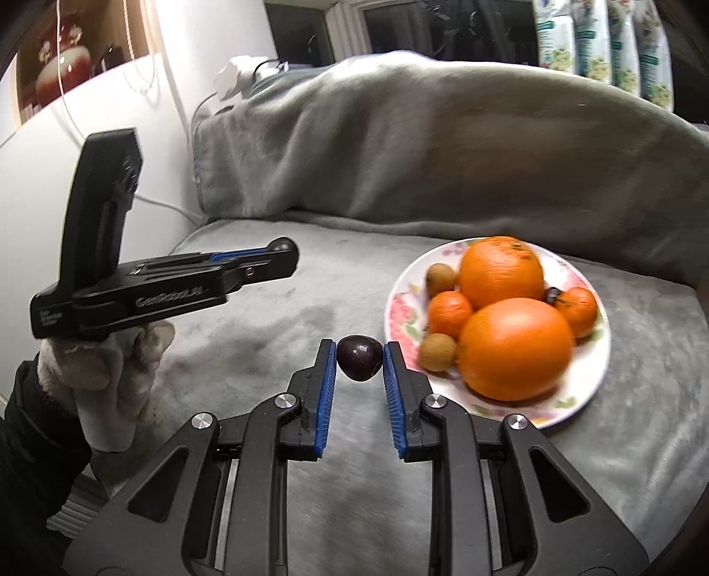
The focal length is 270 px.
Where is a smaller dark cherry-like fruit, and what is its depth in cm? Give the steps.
Pixel: (360, 355)
Edges: (359, 335), (359, 381)
Span in the image = 381 - 335 = 46 px
Actual span ~ 2.2 cm
Distance from the camera = focal length * actual span / span in the image = 270 * 2.2 / 46 = 12.9 cm
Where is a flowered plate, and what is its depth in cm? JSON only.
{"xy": [404, 314], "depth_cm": 20.3}
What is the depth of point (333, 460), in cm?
14.8
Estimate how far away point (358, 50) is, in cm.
76.7
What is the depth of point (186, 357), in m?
0.24
